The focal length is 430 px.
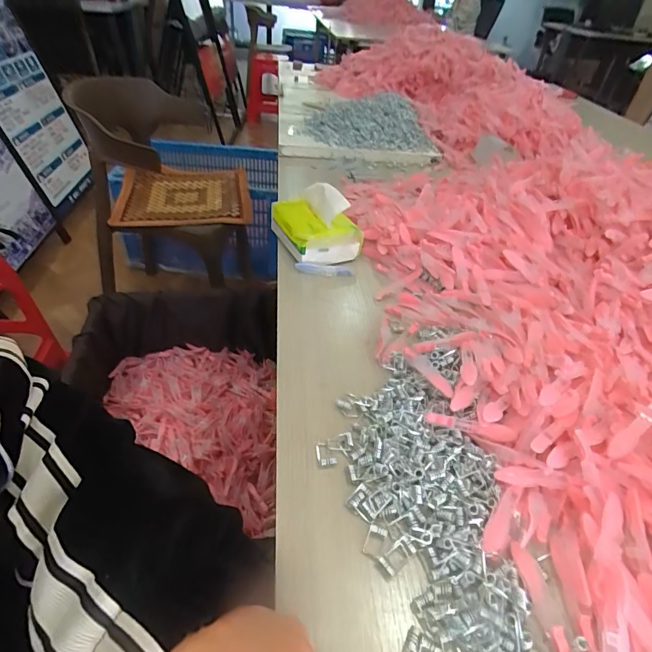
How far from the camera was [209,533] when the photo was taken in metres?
0.26

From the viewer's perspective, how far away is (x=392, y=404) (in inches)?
15.97

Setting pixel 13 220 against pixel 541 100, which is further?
pixel 13 220

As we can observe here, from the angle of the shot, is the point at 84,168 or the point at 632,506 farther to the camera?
the point at 84,168

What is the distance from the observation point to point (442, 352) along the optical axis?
17.47 inches

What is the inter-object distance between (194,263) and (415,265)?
1.29 meters

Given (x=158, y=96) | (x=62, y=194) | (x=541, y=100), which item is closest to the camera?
(x=541, y=100)

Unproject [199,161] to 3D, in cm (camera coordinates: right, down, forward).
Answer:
(-57.0, -73.8, 194.4)

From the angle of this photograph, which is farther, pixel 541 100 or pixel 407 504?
pixel 541 100

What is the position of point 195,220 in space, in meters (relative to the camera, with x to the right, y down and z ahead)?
(-0.388, -0.316, 1.291)

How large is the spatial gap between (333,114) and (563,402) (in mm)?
888

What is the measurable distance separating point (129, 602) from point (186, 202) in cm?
134.9

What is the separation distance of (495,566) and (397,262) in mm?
386

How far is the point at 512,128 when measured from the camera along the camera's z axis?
3.109 ft

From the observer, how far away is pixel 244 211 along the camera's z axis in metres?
1.45

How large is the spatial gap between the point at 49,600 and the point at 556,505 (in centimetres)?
34.6

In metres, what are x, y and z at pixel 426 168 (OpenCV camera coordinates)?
(0.206, -0.323, 0.886)

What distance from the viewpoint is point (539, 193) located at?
606 millimetres

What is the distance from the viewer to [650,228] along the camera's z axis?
53.9cm

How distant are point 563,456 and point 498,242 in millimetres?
310

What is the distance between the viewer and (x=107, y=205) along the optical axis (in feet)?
4.13

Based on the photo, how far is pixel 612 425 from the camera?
364 mm

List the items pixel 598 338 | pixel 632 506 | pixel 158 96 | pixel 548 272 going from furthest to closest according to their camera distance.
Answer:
pixel 158 96, pixel 548 272, pixel 598 338, pixel 632 506
